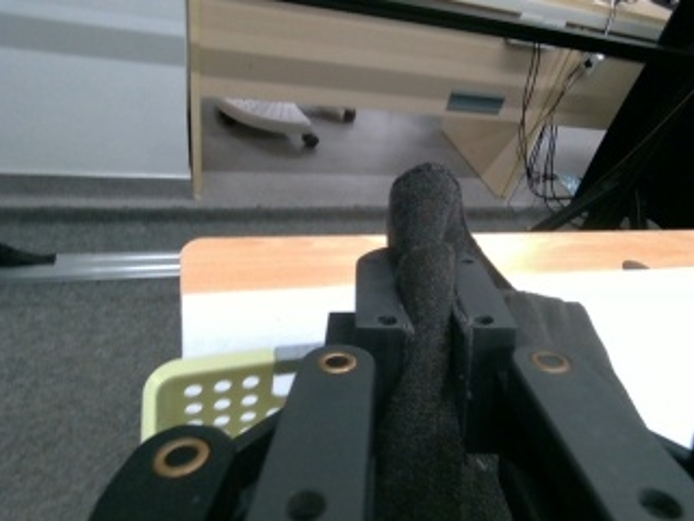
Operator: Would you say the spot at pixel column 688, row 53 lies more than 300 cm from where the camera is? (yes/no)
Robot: No.
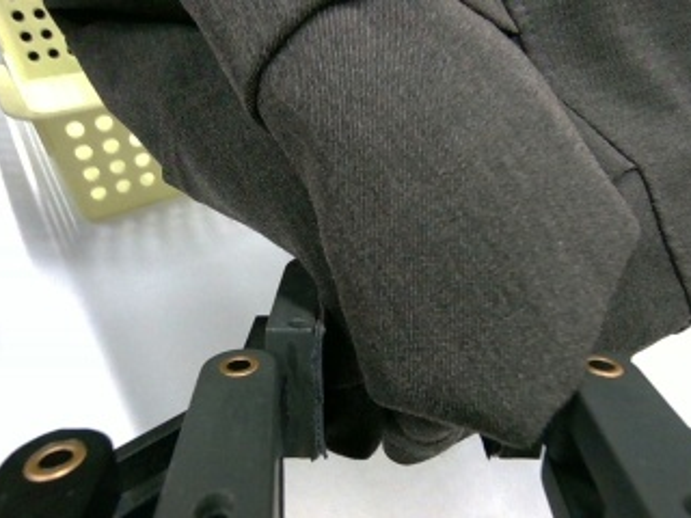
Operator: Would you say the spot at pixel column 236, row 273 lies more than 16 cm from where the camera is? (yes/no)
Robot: Yes.
